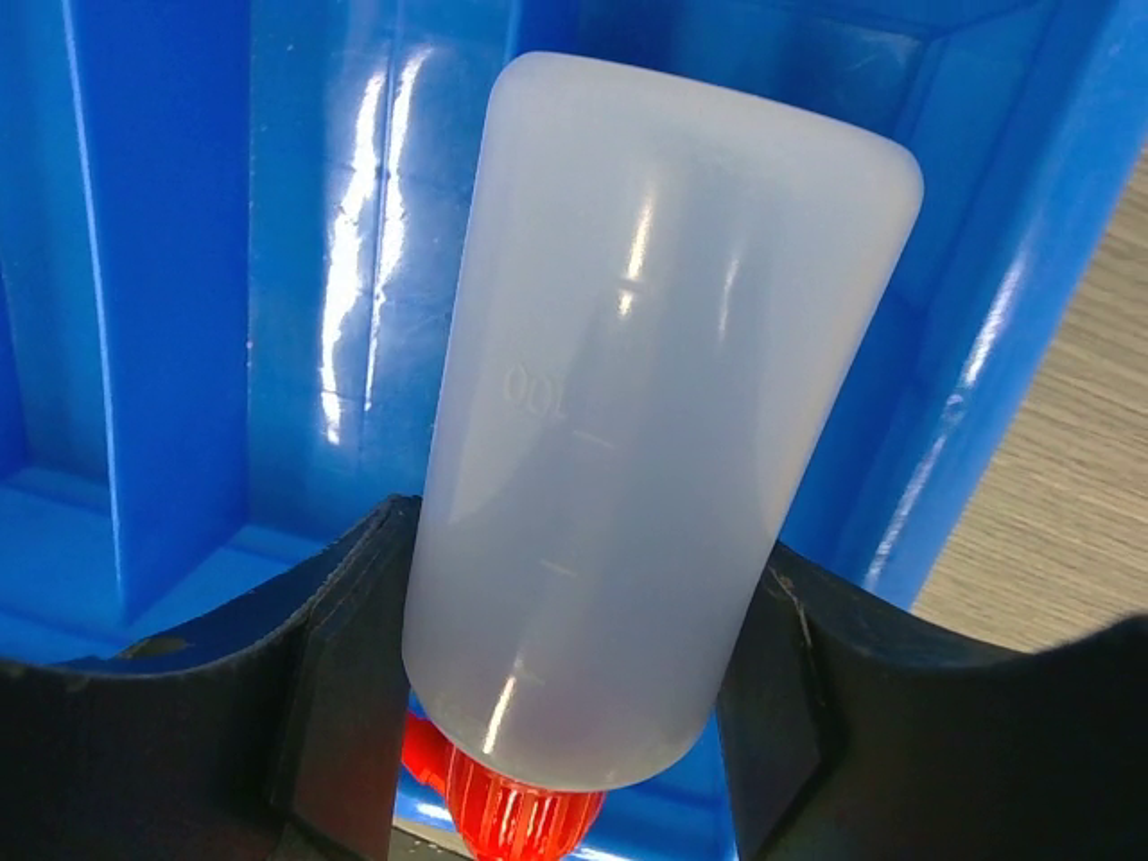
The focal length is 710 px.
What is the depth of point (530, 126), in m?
0.088
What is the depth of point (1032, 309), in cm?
11.0
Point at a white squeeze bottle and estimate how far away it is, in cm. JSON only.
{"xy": [646, 413], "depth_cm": 9.3}
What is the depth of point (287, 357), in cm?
21.5
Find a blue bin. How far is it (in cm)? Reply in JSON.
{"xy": [164, 269], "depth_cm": 17.3}
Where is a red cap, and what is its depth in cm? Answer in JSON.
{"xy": [522, 817], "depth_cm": 13.2}
